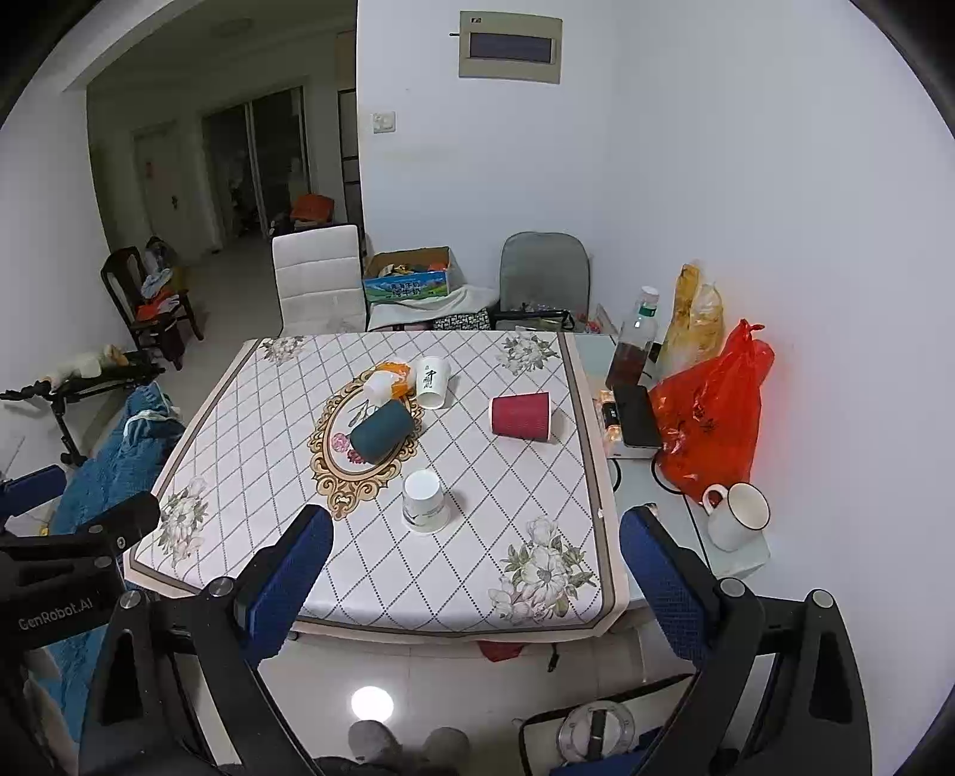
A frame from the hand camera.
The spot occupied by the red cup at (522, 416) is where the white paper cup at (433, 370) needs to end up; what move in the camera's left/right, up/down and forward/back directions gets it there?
Right by 6.4 inches, then down by 3.4 inches, then back by 3.5 inches.
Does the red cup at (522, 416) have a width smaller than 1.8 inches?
No.
